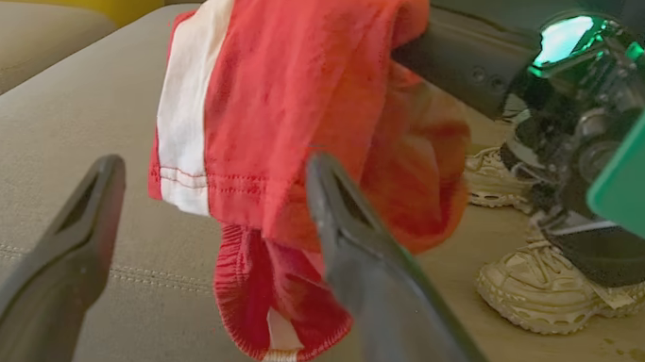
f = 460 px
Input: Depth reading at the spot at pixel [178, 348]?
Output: 0.388 m
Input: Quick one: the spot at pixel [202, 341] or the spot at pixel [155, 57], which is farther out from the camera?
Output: The spot at pixel [155, 57]
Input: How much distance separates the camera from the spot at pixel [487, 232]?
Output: 1.040 m
